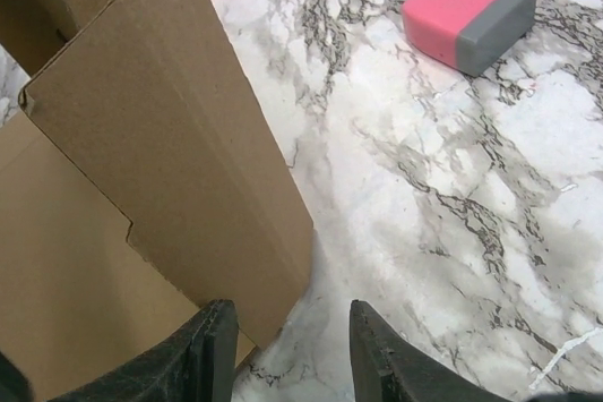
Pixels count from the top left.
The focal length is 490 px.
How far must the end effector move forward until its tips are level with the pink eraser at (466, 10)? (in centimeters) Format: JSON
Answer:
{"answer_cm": 14.2}
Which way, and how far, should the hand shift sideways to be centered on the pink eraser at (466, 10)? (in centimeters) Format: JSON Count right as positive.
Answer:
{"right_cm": 7.7}
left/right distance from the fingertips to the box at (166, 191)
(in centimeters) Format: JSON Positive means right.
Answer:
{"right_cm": -2.8}
